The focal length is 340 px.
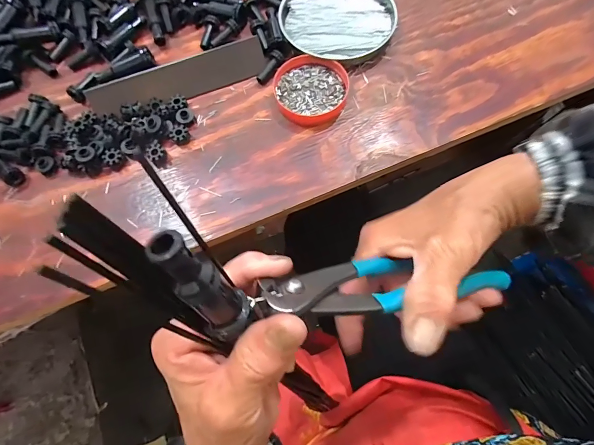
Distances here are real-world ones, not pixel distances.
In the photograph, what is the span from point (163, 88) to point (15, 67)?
0.163 m

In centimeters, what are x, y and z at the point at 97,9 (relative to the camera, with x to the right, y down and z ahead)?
(-24.1, -25.8, 42.1)

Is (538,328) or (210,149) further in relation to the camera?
(538,328)

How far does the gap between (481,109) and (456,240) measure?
0.824 feet

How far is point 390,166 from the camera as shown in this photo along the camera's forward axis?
342 mm

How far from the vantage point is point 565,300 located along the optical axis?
871 millimetres

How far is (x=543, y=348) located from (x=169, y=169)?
40.29 inches

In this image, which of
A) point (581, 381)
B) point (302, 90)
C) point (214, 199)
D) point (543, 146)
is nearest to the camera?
point (543, 146)

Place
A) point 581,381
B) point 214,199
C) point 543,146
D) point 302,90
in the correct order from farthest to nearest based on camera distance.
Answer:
point 581,381 → point 302,90 → point 214,199 → point 543,146

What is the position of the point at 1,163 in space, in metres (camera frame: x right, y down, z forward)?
(-0.305, -0.061, 0.361)

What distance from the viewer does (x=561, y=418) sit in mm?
822

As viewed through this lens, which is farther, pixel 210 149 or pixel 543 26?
pixel 543 26

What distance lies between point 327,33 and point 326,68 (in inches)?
1.95

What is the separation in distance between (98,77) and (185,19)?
124 mm

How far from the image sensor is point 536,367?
34.24 inches

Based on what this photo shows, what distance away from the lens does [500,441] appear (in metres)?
0.225

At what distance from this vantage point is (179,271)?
125 millimetres

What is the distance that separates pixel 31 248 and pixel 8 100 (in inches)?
7.35

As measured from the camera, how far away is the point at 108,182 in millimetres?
353

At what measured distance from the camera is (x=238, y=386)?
0.501 feet

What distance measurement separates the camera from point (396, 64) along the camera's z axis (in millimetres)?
389

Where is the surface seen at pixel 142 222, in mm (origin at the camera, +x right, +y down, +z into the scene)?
(-152, 0, 337)

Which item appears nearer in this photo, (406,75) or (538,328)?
(406,75)
